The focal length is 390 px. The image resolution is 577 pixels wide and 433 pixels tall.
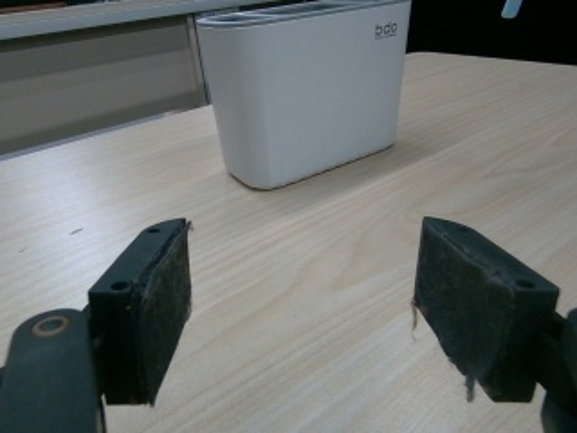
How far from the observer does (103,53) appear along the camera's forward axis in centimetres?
130.3

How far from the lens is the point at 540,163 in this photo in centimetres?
29.3

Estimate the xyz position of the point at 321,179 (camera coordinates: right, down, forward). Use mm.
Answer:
(24, -28, 293)

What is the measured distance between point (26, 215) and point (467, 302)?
300 millimetres

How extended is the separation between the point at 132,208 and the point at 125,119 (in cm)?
132.6

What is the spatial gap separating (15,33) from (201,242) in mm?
1260

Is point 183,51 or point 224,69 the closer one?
point 224,69

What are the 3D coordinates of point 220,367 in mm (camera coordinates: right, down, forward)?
(-28, 62, 159)

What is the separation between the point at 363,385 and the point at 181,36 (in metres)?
1.543

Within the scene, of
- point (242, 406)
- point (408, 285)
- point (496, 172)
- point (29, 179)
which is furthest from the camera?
point (29, 179)

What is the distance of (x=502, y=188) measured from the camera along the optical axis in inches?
10.43

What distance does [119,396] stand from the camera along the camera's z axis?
0.070 metres

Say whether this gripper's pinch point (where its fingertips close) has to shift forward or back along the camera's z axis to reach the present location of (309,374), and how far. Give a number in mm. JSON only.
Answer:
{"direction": "forward", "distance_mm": 40}

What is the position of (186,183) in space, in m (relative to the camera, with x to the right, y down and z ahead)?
(-0.080, -0.026, 0.303)

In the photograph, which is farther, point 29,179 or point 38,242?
point 29,179

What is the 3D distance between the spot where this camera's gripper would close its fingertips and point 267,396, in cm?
7.0

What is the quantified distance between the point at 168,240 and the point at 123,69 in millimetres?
1492

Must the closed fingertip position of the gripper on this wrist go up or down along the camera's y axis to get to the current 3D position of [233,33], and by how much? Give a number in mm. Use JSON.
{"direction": "up", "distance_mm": 112}

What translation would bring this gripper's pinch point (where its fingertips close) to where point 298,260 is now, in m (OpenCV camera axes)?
(0.000, 0.017, 0.101)

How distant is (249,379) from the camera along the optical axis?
0.502 feet

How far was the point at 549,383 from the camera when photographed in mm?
68

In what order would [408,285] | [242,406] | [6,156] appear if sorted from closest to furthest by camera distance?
1. [242,406]
2. [408,285]
3. [6,156]

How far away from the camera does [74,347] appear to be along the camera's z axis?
5.9cm

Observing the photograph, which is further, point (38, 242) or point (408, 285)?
point (38, 242)

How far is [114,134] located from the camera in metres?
0.419

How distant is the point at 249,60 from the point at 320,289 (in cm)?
13.7

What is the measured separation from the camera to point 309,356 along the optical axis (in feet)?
0.529
